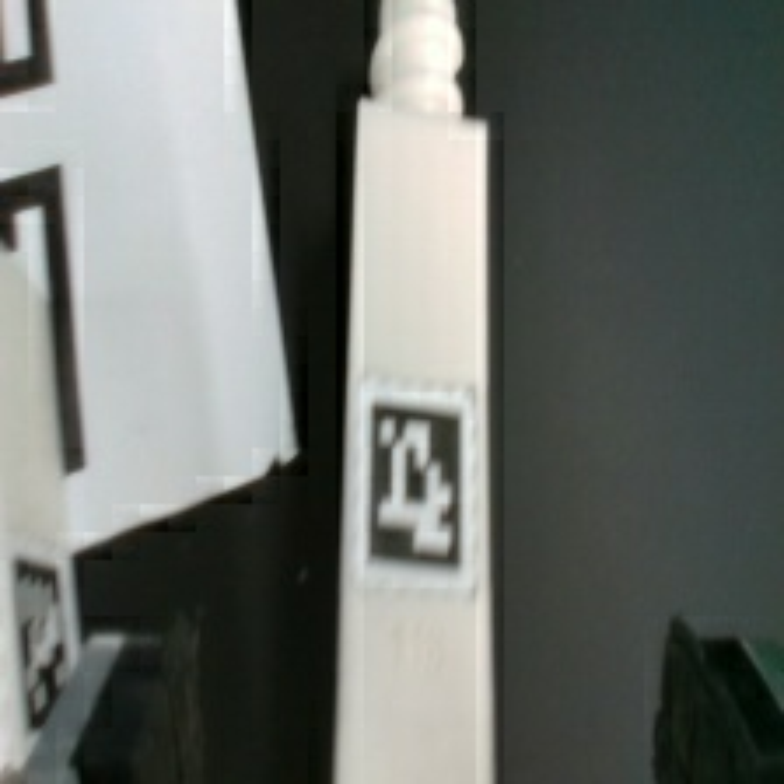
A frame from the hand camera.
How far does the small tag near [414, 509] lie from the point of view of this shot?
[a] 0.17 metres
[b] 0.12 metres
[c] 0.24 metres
[b] 0.12 metres
